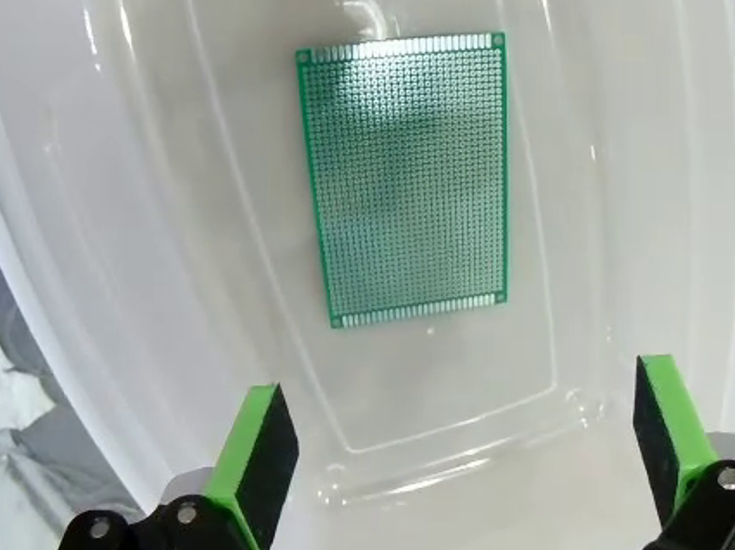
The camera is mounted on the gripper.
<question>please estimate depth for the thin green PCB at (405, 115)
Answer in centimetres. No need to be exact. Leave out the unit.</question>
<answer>25</answer>
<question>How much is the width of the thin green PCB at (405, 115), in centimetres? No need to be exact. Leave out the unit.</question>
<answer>8</answer>
